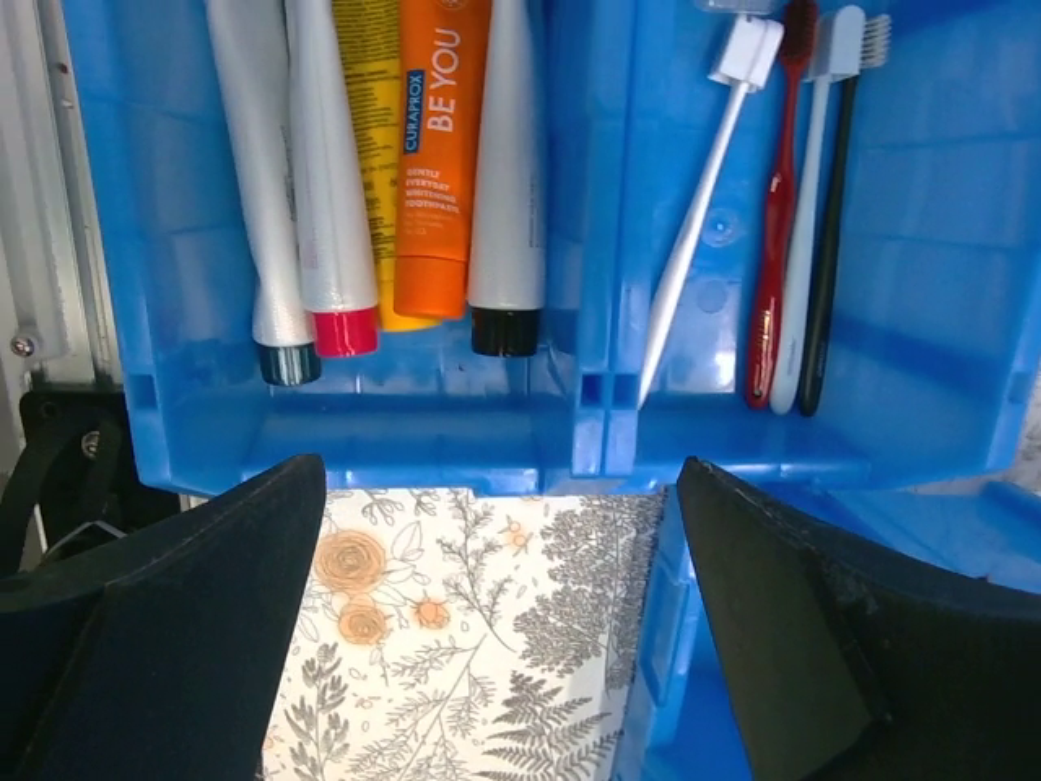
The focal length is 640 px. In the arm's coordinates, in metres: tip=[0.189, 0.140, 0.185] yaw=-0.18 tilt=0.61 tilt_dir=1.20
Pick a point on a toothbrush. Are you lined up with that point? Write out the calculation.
Toothbrush: at (880, 28)
Where the gripper would land if lowered straight down: (461, 337)
Error right in the picture ≈ 0.176 m
Error up in the picture ≈ 0.134 m
Picture right, in the arm's axes = (cos(yaw), sin(yaw)) = (cos(-0.18), sin(-0.18)) = (0.984, -0.179)
Picture up, in the arm's axes = (-sin(yaw), cos(yaw)) = (0.179, 0.984)
Move = error right × picture right + error up × picture up = 0.176 × (0.984, -0.179) + 0.134 × (0.179, 0.984) = (0.197, 0.100) m
New position = tip + move = (0.189, 0.140) + (0.197, 0.100) = (0.386, 0.240) m
Length of the move = √(0.197² + 0.100²) = 0.221 m
Lined up (within 0.02 m)? 0.221 ≥ 0.02, so no
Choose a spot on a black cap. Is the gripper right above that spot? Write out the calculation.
Black cap: at (505, 332)
Where the gripper would land if lowered straight down: (461, 337)
Error right in the picture ≈ 0.014 m
Error up in the picture ≈ 0.014 m
Picture right, in the arm's axes = (cos(yaw), sin(yaw)) = (cos(-0.18), sin(-0.18)) = (0.984, -0.179)
Picture up, in the arm's axes = (-sin(yaw), cos(yaw)) = (0.179, 0.984)
Move = error right × picture right + error up × picture up = 0.014 × (0.984, -0.179) + 0.014 × (0.179, 0.984) = (0.016, 0.011) m
New position = tip + move = (0.189, 0.140) + (0.016, 0.011) = (0.205, 0.151) m
Length of the move = √(0.016² + 0.011²) = 0.019 m
Lined up (within 0.02 m)? 0.019 < 0.02, so yes
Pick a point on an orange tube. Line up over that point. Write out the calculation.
Orange tube: at (443, 31)
Where the gripper would land if lowered straight down: (461, 337)
Error right in the picture ≈ -0.006 m
Error up in the picture ≈ 0.124 m
Picture right, in the arm's axes = (cos(yaw), sin(yaw)) = (cos(-0.18), sin(-0.18)) = (0.984, -0.179)
Picture up, in the arm's axes = (-sin(yaw), cos(yaw)) = (0.179, 0.984)
Move = error right × picture right + error up × picture up = -0.006 × (0.984, -0.179) + 0.124 × (0.179, 0.984) = (0.016, 0.123) m
New position = tip + move = (0.189, 0.140) + (0.016, 0.123) = (0.205, 0.263) m
Length of the move = √(0.016² + 0.123²) = 0.124 m
Lined up to begin with (within 0.02 m)? 0.124 ≥ 0.02, so no
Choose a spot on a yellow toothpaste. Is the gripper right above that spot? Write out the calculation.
Yellow toothpaste: at (370, 52)
Where the gripper would land if lowered straight down: (461, 337)
Error right in the picture ≈ -0.035 m
Error up in the picture ≈ 0.120 m
Picture right, in the arm's axes = (cos(yaw), sin(yaw)) = (cos(-0.18), sin(-0.18)) = (0.984, -0.179)
Picture up, in the arm's axes = (-sin(yaw), cos(yaw)) = (0.179, 0.984)
Move = error right × picture right + error up × picture up = -0.035 × (0.984, -0.179) + 0.120 × (0.179, 0.984) = (-0.013, 0.124) m
New position = tip + move = (0.189, 0.140) + (-0.013, 0.124) = (0.176, 0.264) m
Length of the move = √((-0.013)² + 0.124²) = 0.125 m
Lined up (within 0.02 m)? 0.125 ≥ 0.02, so no
